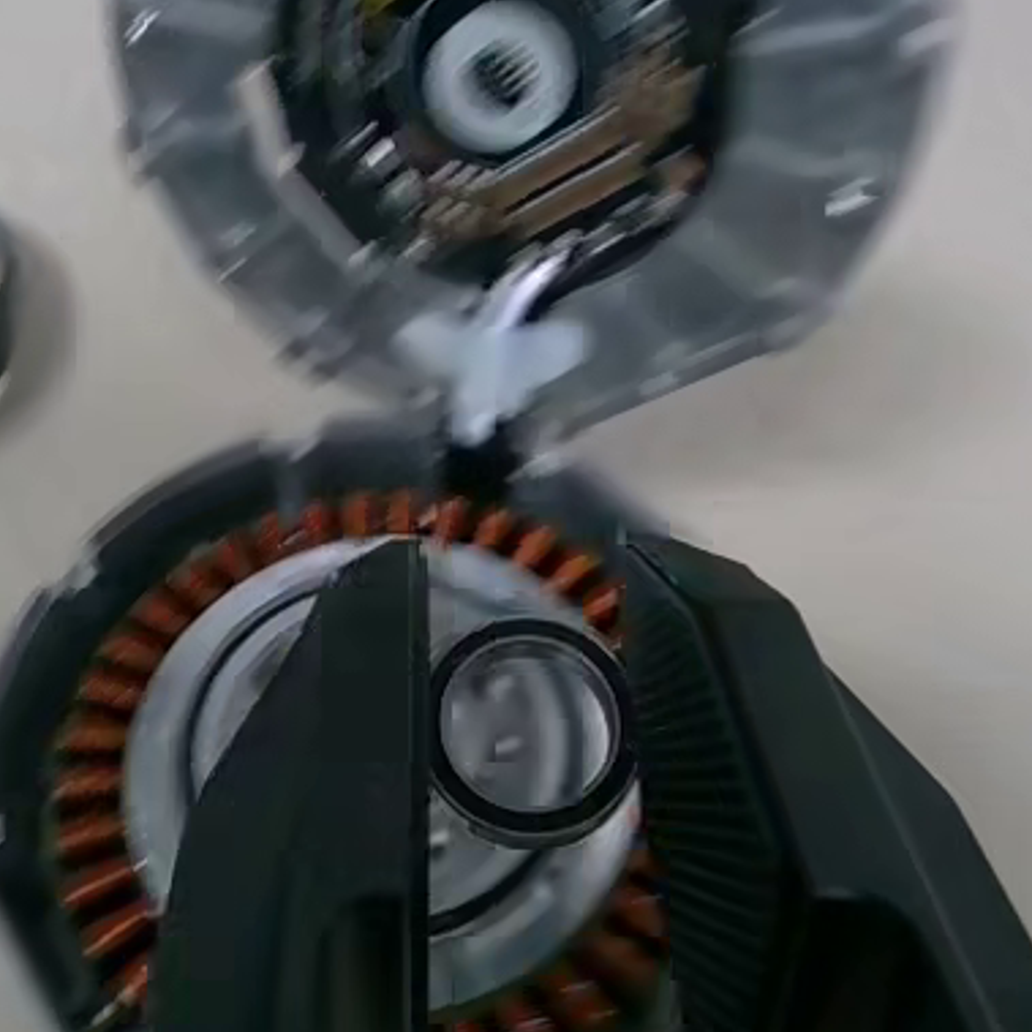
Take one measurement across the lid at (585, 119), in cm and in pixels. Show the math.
Physical span ≈ 9.2 cm
Edges: (129, 119), (918, 119)
Apparent span = 918 - 129 = 789 px
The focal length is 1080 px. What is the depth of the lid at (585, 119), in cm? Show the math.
Distance = focal length * physical span / apparent span = 1080 * 9.2 / 789 = 12.6 cm
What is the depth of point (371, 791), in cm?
6.5
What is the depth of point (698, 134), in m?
0.124
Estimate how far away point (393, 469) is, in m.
0.156
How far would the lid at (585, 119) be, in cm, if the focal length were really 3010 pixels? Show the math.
Distance = focal length * physical span / apparent span = 3010 * 9.2 / 789 = 35.1 cm
